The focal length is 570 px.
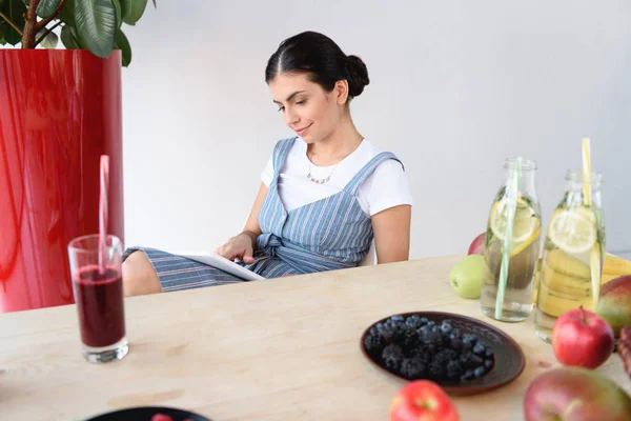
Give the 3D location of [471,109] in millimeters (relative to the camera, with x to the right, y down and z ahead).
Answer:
(769, -495, 2816)

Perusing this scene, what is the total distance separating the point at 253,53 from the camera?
2350 mm

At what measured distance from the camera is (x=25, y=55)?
5.00ft

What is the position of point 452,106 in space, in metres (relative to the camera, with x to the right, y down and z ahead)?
(0.67, -0.50, 2.77)

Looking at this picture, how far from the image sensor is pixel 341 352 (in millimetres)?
881

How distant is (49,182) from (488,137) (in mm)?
2089

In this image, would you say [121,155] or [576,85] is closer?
[121,155]

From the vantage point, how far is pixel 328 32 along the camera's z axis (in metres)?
2.45

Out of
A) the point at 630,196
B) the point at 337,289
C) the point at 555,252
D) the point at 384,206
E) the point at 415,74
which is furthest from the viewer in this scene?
the point at 630,196

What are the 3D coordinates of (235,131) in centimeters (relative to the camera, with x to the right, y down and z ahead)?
(-34, -34, 243)

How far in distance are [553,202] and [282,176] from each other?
194cm

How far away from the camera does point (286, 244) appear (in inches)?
66.6

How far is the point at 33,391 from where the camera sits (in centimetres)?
77

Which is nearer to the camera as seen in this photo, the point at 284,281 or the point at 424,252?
the point at 284,281

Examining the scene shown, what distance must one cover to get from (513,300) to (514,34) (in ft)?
7.06

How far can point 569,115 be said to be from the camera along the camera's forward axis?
3045 millimetres

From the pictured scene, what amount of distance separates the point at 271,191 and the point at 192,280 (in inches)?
20.7

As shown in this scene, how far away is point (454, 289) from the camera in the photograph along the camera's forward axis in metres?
1.12

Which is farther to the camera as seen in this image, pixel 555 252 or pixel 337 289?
pixel 337 289

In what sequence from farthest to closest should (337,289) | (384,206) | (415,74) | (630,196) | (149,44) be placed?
(630,196) → (415,74) → (149,44) → (384,206) → (337,289)

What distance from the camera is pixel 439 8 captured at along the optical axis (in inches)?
103

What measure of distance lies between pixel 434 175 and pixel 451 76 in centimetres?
48

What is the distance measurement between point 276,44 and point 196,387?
1.84m
